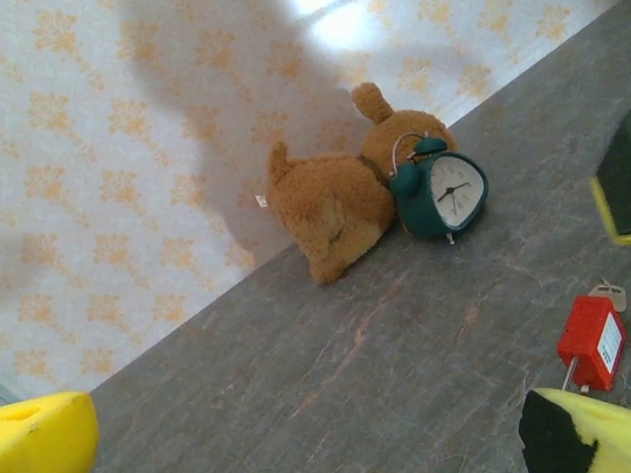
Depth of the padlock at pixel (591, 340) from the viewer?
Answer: It's roughly 0.279 m from the lens.
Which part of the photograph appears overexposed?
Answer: The bright patch at the top.
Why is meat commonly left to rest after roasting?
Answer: Resting allows the meat to retain more of its juices when it is carved.
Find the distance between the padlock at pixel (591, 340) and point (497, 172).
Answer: Close to 0.299 m.
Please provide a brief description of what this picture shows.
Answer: A brown plush toy and a green alarm clock rest on a grey surface beside a patterned wall, with a red padlock and a key to the right.
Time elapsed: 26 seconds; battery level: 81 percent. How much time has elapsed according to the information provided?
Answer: The elapsed time is 26 seconds.
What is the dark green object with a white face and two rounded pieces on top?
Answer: An alarm clock.
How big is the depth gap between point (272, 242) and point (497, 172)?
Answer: Point (272, 242) sits 0.161 m further back.
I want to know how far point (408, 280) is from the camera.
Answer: It's 0.480 m away.
